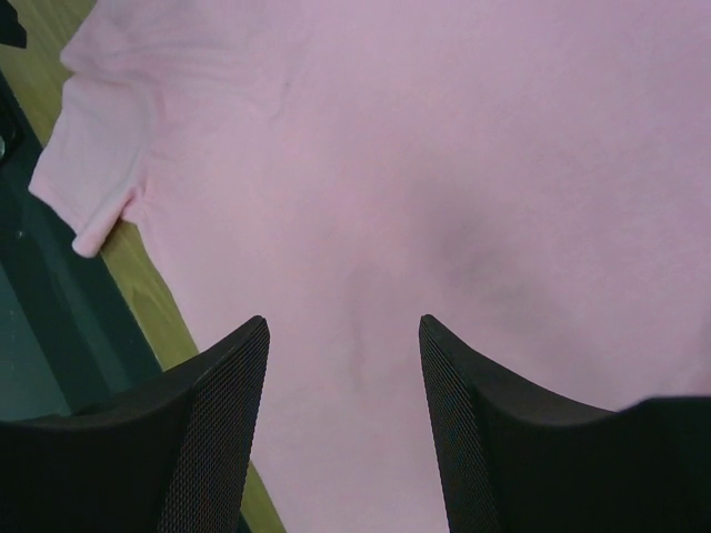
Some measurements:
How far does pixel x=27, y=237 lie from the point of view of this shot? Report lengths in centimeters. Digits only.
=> 44.8
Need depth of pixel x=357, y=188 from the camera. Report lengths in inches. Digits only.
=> 11.9
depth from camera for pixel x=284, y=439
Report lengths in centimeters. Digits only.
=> 32.6
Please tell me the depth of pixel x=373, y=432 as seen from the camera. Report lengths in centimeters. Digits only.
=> 29.9
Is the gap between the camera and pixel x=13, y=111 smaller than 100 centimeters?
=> yes
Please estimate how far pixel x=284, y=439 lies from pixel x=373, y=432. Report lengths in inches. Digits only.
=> 2.8
